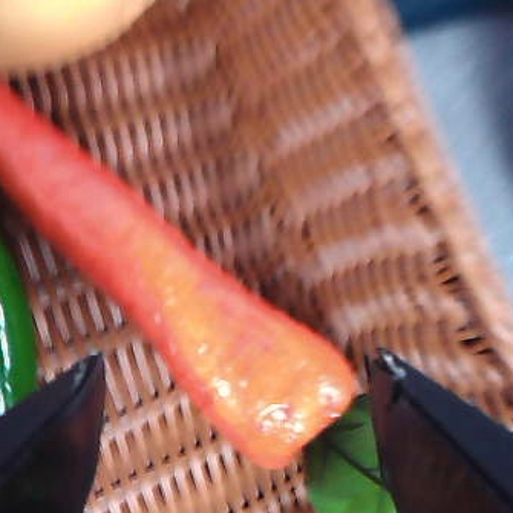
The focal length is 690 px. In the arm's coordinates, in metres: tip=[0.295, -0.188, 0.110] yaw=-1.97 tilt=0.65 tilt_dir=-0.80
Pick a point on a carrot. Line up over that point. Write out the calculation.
Carrot: pixel (267, 379)
Where the gripper would land: (158, 384)
Error right in the image ≈ 0.024 m
Error up in the image ≈ 0.000 m
Image right, in the arm's axes = (cos(yaw), sin(yaw)) = (cos(-1.97), sin(-1.97)) = (-0.389, -0.921)
Image up, in the arm's axes = (-sin(yaw), cos(yaw)) = (0.921, -0.389)
Move = error right · image right + error up · image up = 0.024 · (-0.389, -0.921) + 0.000 · (0.921, -0.389) = (-0.009, -0.022) m
New position = tip + move = (0.295, -0.188) + (-0.009, -0.022) = (0.286, -0.210) m
Distance to move = √((-0.009)² + (-0.022)²) = 0.024 m
Already lined up (within 0.02 m)? 0.024 ≥ 0.02, so no
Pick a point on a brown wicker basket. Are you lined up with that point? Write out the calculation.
Brown wicker basket: pixel (256, 106)
Where the gripper would land: (158, 384)
Error right in the image ≈ 0.030 m
Error up in the image ≈ 0.091 m
Image right, in the arm's axes = (cos(yaw), sin(yaw)) = (cos(-1.97), sin(-1.97)) = (-0.389, -0.921)
Image up, in the arm's axes = (-sin(yaw), cos(yaw)) = (0.921, -0.389)
Move = error right · image right + error up · image up = 0.030 · (-0.389, -0.921) + 0.091 · (0.921, -0.389) = (0.072, -0.063) m
New position = tip + move = (0.295, -0.188) + (0.072, -0.063) = (0.367, -0.251) m
Distance to move = √(0.072² + (-0.063)²) = 0.096 m
Lined up (within 0.02 m)? 0.096 ≥ 0.02, so no
